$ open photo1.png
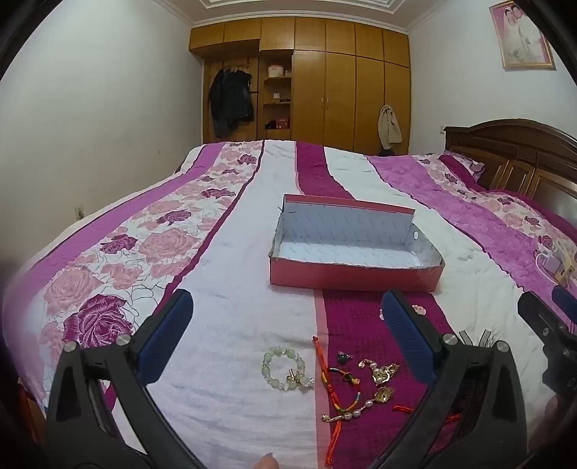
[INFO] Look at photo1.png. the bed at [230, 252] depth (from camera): 14.6 inches
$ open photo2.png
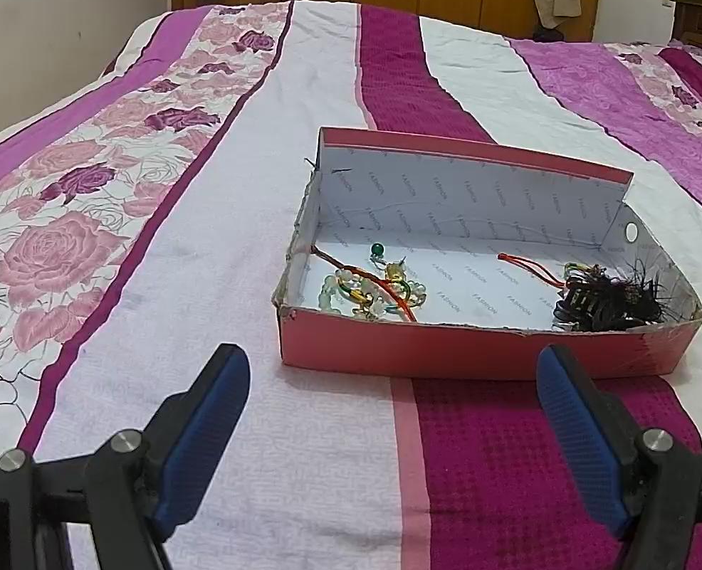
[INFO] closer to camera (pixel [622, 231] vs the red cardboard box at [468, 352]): the red cardboard box at [468, 352]
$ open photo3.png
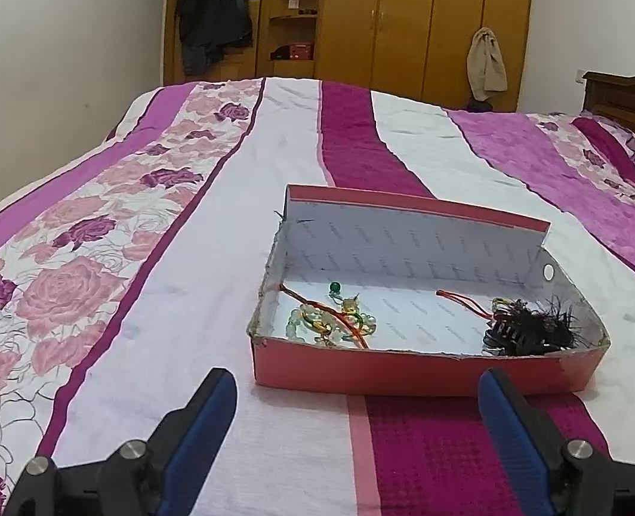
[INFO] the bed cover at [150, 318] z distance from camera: 11.1 inches
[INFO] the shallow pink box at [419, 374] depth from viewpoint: 8.4 inches
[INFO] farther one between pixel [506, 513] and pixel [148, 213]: pixel [148, 213]
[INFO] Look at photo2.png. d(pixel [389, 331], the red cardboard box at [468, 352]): 1.7 inches
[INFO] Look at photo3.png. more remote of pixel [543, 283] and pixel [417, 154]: pixel [417, 154]
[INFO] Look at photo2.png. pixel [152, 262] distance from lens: 12.0 inches
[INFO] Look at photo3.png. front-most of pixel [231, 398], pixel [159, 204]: pixel [231, 398]
